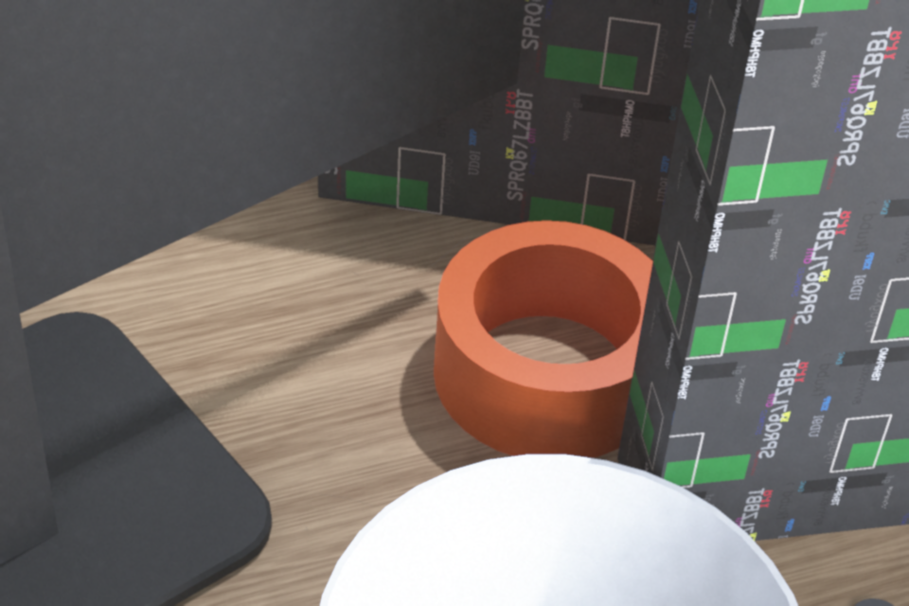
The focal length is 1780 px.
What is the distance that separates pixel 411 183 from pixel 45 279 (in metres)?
0.25

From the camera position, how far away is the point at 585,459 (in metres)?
0.73

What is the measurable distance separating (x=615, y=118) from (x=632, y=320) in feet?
0.33

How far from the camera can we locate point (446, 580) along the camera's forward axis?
0.73 m

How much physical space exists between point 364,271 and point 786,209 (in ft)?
0.98

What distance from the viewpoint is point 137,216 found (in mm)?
703

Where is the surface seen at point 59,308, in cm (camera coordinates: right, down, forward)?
(-18.9, 0.2, 85.3)

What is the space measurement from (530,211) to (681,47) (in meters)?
0.13

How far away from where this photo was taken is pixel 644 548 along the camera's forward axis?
73.5 cm

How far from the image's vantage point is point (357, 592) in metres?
0.70

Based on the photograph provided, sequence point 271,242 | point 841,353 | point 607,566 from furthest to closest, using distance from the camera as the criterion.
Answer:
point 271,242 → point 607,566 → point 841,353

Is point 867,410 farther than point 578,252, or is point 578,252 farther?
point 578,252

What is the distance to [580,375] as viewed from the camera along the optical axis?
77.4 cm

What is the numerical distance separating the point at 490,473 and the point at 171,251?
9.36 inches

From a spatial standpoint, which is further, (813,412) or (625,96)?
(625,96)

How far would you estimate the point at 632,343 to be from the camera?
31.06 inches

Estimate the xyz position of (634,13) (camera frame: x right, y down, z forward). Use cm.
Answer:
(8.2, -13.1, 80.7)

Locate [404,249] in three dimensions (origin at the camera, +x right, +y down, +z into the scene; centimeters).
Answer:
(-2.5, -2.7, 89.3)

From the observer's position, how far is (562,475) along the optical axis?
0.74 meters

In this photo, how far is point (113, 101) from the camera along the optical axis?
658 mm

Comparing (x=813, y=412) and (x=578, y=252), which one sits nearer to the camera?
(x=813, y=412)

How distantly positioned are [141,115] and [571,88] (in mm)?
245

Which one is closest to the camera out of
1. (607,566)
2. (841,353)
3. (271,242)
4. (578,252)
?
(841,353)
